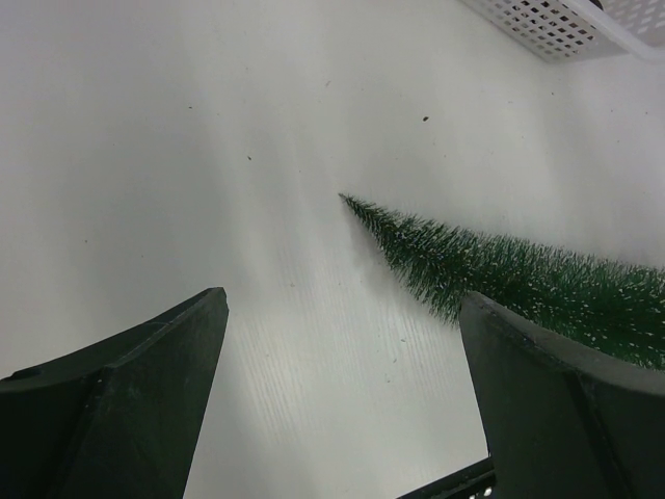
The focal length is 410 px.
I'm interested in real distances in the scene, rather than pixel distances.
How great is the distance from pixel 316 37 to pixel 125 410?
1.135 ft

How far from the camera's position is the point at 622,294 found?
1.355 feet

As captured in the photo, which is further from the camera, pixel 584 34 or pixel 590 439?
pixel 584 34

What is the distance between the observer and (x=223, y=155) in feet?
1.08

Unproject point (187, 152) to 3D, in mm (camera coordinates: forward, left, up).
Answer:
(321, 119, 78)

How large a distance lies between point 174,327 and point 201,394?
0.03m

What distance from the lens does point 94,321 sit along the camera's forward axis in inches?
11.91

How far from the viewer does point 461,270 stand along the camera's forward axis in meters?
0.34

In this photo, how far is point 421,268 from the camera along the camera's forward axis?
1.126ft

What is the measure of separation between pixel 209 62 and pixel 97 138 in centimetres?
10.5

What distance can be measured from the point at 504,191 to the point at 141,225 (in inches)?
13.12

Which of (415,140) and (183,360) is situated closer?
(183,360)

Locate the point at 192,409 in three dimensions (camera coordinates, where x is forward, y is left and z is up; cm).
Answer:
(11.8, 4.2, -4.6)

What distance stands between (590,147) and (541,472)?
447 mm

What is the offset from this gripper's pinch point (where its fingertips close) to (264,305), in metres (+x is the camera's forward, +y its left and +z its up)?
(0.189, 0.062, -0.027)

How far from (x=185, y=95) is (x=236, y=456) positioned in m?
0.30

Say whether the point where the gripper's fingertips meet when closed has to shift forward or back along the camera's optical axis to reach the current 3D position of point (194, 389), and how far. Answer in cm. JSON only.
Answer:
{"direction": "back", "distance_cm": 3.0}

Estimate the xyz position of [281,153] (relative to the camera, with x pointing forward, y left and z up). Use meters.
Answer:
(0.342, 0.048, 0.082)

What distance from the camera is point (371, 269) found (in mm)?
364

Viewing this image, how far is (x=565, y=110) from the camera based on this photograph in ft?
1.40

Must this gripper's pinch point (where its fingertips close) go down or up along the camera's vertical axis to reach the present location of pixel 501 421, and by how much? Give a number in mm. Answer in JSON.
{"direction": "down", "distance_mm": 27}

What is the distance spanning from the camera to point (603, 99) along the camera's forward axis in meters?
0.44

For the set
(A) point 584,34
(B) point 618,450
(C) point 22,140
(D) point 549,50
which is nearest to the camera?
(B) point 618,450

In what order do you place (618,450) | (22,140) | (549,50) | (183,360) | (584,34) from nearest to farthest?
1. (618,450)
2. (183,360)
3. (22,140)
4. (584,34)
5. (549,50)

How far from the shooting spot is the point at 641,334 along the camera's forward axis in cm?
41.5

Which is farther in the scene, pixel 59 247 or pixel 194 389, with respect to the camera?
pixel 59 247

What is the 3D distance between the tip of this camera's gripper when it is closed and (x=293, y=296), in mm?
200
